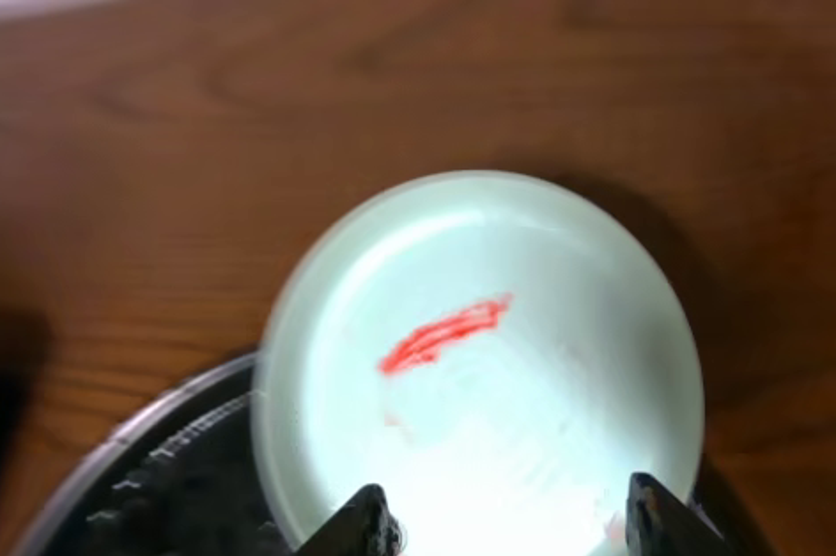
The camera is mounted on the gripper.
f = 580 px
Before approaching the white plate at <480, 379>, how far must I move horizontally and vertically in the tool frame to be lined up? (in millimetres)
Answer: left: 6 mm; down: 57 mm
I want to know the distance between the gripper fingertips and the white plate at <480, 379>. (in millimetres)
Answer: 154 mm
